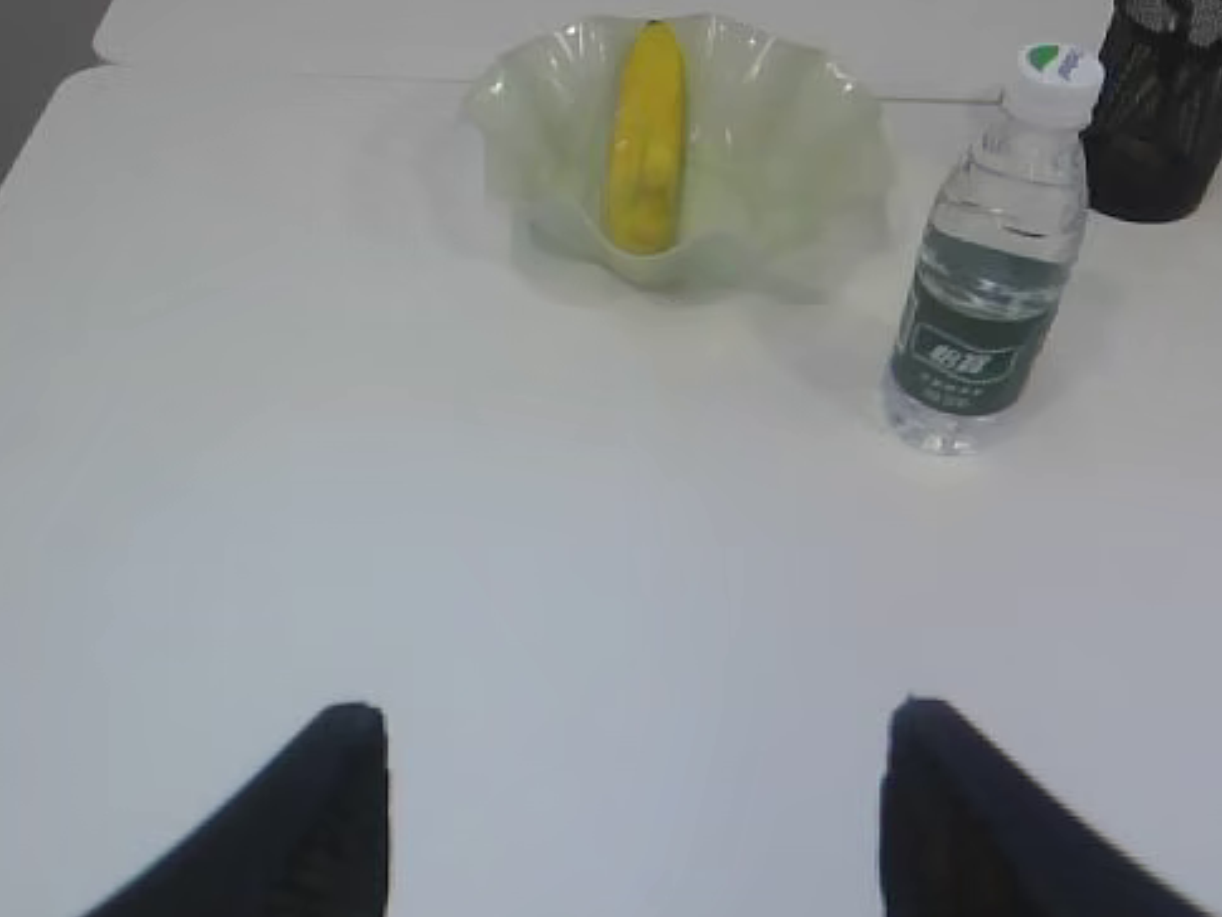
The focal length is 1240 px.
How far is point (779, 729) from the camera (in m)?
0.454
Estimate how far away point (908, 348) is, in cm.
52.7
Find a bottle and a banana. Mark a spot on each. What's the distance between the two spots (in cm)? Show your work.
Bottle: at (1004, 235), depth ≈ 47.0 cm
Banana: at (651, 109), depth ≈ 65.8 cm
Offset across the image ≈ 16.4 cm
Depth offset = 65.8 - 47.0 = 18.8 cm
Total distance = sqrt(offset across the image^2 + depth offset^2) = sqrt(16.4^2 + 18.8^2) = 24.9 cm
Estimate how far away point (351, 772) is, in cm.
10.3
